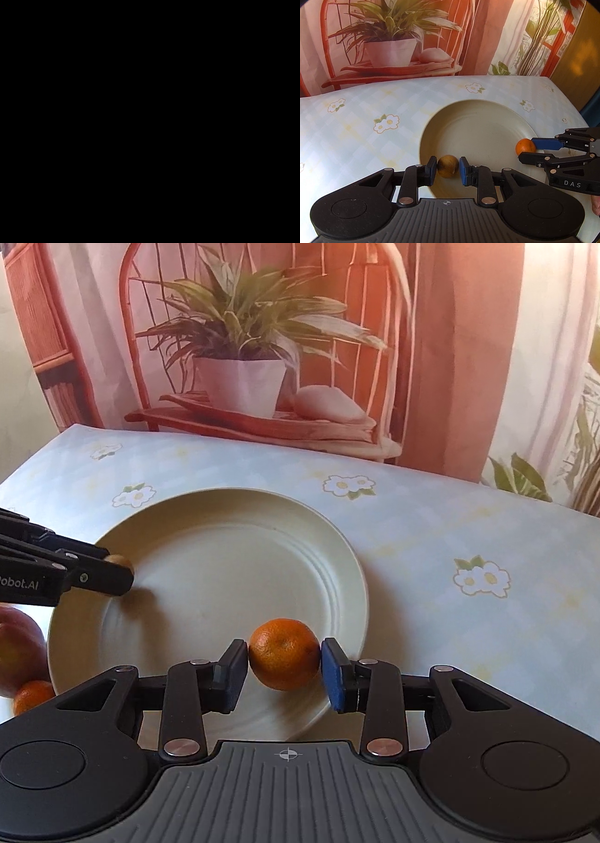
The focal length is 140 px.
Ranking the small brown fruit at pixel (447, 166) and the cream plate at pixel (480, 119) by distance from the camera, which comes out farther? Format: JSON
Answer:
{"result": "cream plate"}
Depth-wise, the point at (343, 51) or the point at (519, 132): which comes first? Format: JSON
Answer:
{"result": "point at (519, 132)"}
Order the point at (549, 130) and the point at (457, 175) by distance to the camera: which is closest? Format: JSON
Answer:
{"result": "point at (457, 175)"}
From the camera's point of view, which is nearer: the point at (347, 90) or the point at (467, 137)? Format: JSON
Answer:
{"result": "point at (467, 137)"}
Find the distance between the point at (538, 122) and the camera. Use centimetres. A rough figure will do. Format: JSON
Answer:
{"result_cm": 27}
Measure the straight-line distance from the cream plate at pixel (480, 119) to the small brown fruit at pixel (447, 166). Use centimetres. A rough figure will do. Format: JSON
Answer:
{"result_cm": 12}
